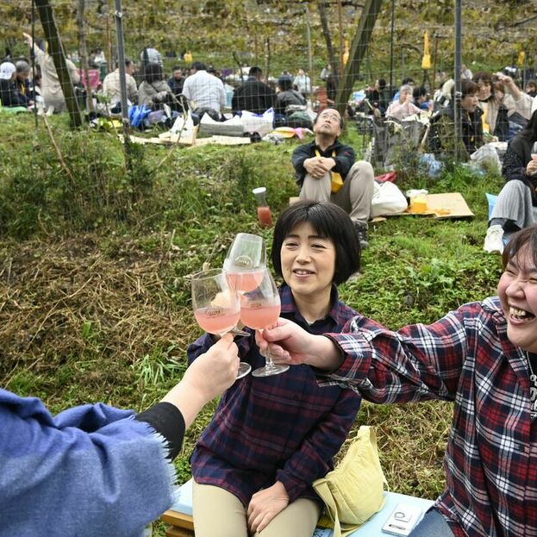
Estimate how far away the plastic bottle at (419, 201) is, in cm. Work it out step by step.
Opposite edges: (418, 189), (418, 214)
Physical size ~ 25.8 cm
Apparent size = 214 - 189 = 25 px
Focal length ~ 680 px
Distance from the camera = focal length * physical size / apparent size = 680 * 25.8 / 25 = 701.8 cm
